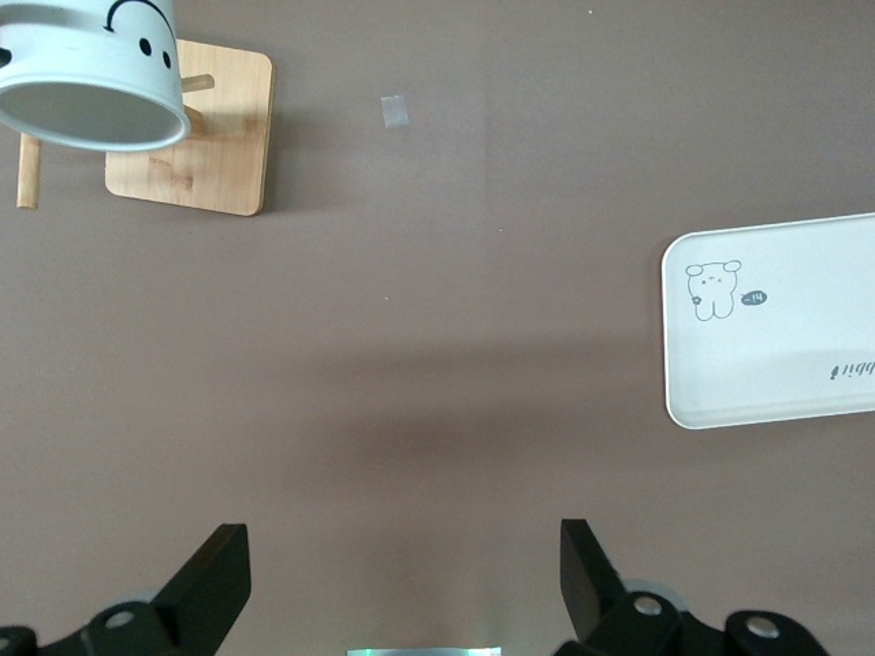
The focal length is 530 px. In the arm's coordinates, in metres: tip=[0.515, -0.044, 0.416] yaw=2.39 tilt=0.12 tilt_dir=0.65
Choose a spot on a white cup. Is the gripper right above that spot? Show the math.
White cup: at (89, 67)
Where the gripper would land: (439, 310)
Gap right in the picture ≈ -0.163 m
Gap up in the picture ≈ 0.173 m
Picture right, in the arm's axes = (cos(yaw), sin(yaw)) = (cos(2.39), sin(2.39)) = (-0.731, 0.683)
Picture up, in the arm's axes = (-sin(yaw), cos(yaw)) = (-0.683, -0.731)
Move = gap right * picture right + gap up * picture up = -0.163 * (-0.731, 0.683) + 0.173 * (-0.683, -0.731) = (0.001, -0.238) m
Goal = tip + move = (0.515, -0.044) + (0.001, -0.238) = (0.516, -0.282) m
Distance to move = sqrt(0.001^2 + (-0.238)^2) = 0.238 m
Lined up (within 0.02 m)? 0.238 >= 0.02, so no
